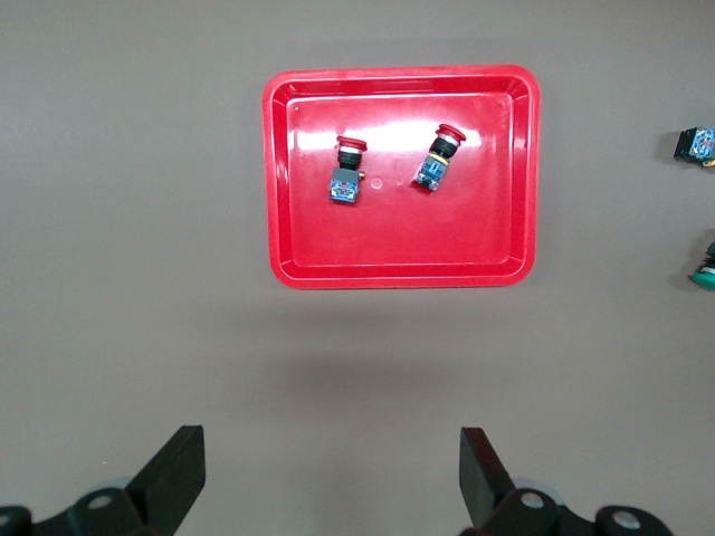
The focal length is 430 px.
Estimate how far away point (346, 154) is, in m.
0.519
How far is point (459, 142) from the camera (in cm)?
52.1
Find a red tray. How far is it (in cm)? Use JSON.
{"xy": [465, 233], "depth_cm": 56.0}
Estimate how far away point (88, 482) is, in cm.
62.7
